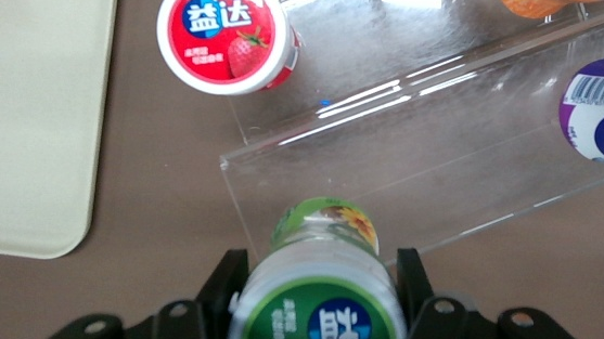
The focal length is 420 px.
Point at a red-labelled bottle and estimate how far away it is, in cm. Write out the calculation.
Pixel: (221, 31)
Edge pixels: (160, 47), (286, 15)
Span in the image = √((286 − 160)² + (47 − 15)²) = 130 px
Physical span ≈ 5.5 cm
Depth = focal length × physical span / span in the image = 420 × 5.5 / 130 = 17.8 cm
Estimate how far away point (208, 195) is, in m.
0.35
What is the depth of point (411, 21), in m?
0.30
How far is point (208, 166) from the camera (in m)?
0.35
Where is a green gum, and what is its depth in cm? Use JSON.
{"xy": [320, 315], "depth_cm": 11.5}
